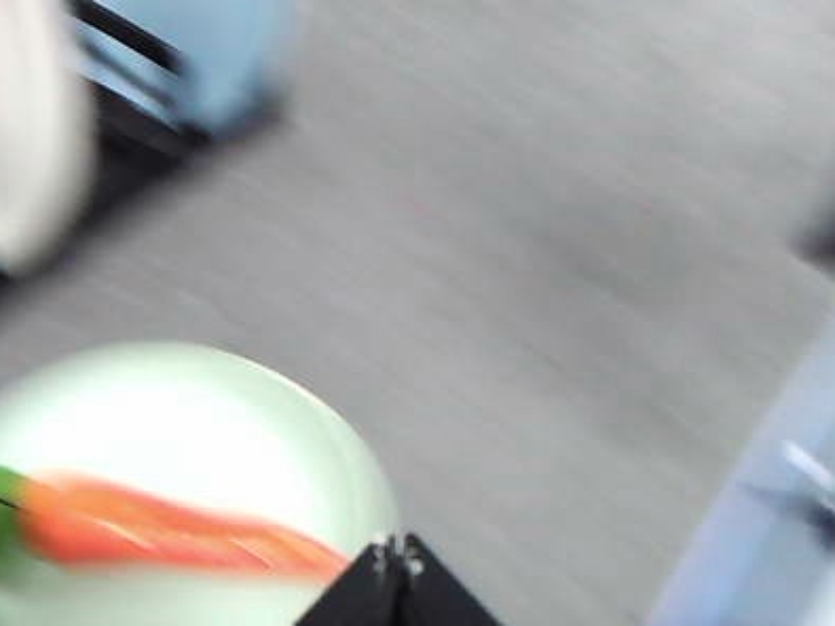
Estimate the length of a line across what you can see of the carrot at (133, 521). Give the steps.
True size: about 12.1 cm
Opposite edges: (19, 516), (293, 530)
Size in the image = sqrt((293 - 19)^2 + (530 - 516)^2) = 274 px
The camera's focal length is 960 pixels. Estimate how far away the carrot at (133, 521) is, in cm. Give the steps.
Distance = focal length * true size / size in the image = 960 * 12.1 / 274 = 42.4 cm
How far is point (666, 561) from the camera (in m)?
0.464
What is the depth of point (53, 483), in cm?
43.4
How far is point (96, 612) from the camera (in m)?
0.434
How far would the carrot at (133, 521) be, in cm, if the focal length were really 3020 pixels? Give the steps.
Distance = focal length * true size / size in the image = 3020 * 12.1 / 274 = 133.4 cm
